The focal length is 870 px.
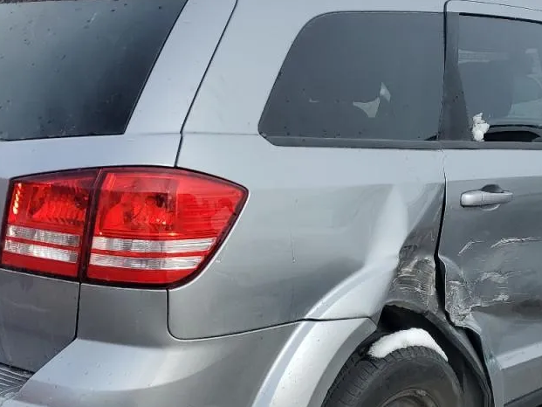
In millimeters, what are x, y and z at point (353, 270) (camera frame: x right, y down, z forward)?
(215, 174, 2243)

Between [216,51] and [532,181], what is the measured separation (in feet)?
4.25

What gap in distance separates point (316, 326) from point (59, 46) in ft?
3.19

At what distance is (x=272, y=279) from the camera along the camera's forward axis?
205cm

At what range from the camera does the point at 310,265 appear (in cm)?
213

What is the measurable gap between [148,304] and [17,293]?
349 millimetres

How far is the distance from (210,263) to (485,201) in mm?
1070

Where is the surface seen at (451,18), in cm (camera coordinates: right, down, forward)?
(58, -59, 280)

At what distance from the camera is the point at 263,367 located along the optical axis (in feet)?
6.71

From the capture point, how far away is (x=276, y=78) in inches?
86.8

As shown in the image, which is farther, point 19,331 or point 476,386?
point 476,386

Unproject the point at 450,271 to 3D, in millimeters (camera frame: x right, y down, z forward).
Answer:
(531, 200, 2547)

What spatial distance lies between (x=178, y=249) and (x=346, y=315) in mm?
514

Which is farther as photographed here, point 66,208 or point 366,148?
point 366,148

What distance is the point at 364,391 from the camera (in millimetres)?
2245

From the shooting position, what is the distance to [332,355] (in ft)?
7.05

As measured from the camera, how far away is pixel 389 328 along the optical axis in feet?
8.05

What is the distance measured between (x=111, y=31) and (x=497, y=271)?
55.0 inches

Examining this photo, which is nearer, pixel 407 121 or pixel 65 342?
pixel 65 342

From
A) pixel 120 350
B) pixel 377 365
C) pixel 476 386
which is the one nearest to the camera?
pixel 120 350

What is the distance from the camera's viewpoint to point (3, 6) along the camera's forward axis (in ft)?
8.39

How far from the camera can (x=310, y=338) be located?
2117mm

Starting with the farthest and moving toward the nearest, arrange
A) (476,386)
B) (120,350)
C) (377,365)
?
(476,386) > (377,365) > (120,350)
